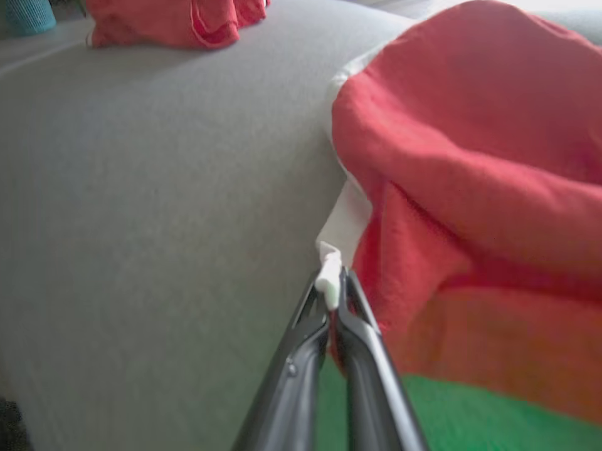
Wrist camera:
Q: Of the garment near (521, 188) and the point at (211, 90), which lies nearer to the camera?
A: The garment near (521, 188) is nearer the lens.
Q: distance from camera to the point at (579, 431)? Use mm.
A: Somewhere near 82 mm.
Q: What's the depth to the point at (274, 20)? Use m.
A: Maybe 0.345 m.
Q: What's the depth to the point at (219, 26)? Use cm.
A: Depth: 28.7 cm.
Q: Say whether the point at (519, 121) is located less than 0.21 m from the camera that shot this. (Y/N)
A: Y
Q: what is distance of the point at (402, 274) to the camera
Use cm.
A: Estimated at 10.4 cm.
